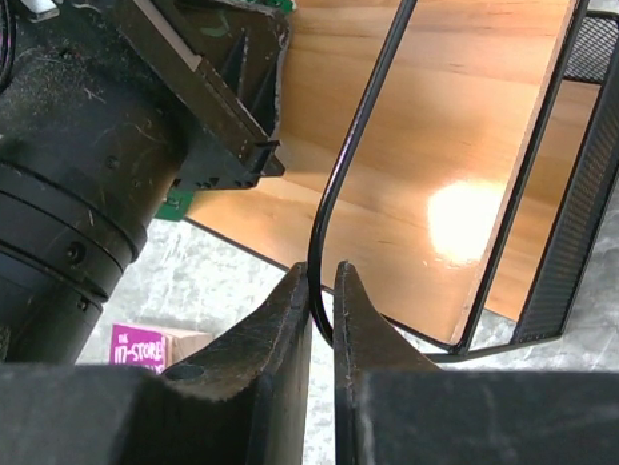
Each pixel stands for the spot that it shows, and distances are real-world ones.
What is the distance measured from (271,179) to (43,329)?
135mm

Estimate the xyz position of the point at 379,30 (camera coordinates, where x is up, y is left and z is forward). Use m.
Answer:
(0.086, -0.030, 0.218)

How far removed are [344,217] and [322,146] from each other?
0.113 feet

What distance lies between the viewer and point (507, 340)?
33.6cm

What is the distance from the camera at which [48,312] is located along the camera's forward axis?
0.129m

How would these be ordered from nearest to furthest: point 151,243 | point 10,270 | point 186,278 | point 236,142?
point 10,270, point 236,142, point 186,278, point 151,243

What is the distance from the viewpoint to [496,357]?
0.337 metres

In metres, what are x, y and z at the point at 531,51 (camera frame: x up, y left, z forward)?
(0.063, -0.078, 0.176)

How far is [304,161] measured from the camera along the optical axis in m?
0.235

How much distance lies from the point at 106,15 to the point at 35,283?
2.63 inches

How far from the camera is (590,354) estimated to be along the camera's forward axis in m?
0.303

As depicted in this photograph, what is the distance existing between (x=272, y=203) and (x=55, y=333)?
0.414 feet

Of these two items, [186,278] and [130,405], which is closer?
[130,405]

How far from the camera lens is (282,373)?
0.076 meters

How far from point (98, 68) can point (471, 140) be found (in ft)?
0.409

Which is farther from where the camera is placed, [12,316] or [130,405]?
[12,316]

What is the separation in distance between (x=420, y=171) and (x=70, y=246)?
0.406 feet

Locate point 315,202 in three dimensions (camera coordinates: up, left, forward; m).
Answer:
(0.013, -0.003, 0.228)

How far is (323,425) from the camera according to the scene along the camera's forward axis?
0.047m

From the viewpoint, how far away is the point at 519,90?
177 millimetres

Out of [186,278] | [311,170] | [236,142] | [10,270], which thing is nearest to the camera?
[10,270]

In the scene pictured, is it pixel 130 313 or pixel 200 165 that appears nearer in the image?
pixel 200 165

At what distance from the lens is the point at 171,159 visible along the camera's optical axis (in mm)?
162
